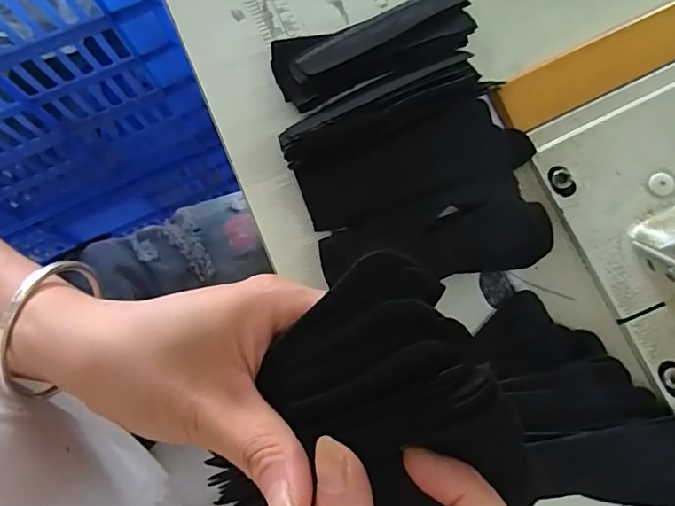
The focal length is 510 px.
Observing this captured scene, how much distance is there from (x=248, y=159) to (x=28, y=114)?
36.4cm

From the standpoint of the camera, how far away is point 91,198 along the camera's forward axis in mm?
686

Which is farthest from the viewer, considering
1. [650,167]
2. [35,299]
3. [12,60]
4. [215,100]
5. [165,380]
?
[12,60]

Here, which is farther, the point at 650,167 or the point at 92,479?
the point at 650,167

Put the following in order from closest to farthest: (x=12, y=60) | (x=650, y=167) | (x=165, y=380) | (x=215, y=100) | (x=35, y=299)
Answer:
(x=165, y=380), (x=35, y=299), (x=650, y=167), (x=215, y=100), (x=12, y=60)

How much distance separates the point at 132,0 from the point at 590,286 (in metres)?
0.430

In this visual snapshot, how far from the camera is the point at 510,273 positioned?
0.274 meters

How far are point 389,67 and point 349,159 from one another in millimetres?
60

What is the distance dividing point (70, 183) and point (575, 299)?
60.1 cm

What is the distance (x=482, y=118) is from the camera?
0.282 metres

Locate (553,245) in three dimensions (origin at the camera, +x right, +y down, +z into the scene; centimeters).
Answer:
(11.6, -0.4, 27.3)

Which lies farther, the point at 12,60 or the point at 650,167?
the point at 12,60

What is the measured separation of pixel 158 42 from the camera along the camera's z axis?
1.648 feet

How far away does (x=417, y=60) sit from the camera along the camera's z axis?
285 mm

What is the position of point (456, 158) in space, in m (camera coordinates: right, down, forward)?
(0.065, -0.052, 0.277)

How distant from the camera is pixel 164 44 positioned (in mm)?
507

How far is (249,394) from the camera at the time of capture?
0.595ft

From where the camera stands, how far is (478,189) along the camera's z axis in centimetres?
27.3

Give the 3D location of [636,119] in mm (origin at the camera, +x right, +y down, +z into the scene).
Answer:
(159, -71, 268)

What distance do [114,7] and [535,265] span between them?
0.411 meters

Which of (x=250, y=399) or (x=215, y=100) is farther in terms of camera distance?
(x=215, y=100)

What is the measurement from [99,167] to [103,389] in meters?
0.532

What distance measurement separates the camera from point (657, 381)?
24.5 centimetres
